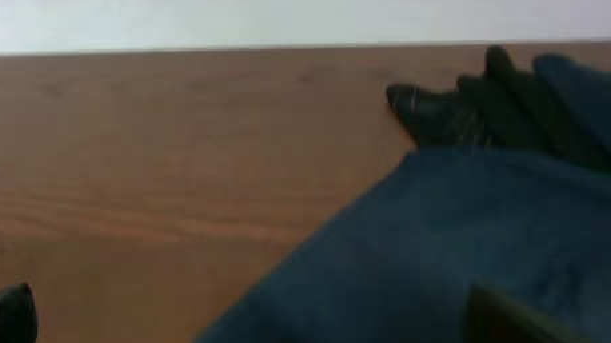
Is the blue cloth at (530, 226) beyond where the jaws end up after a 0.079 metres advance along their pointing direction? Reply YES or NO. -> YES
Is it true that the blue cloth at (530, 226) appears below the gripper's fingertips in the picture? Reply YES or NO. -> NO
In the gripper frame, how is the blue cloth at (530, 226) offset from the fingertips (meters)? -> 0.200 metres right, 0.098 metres down, 0.186 metres forward
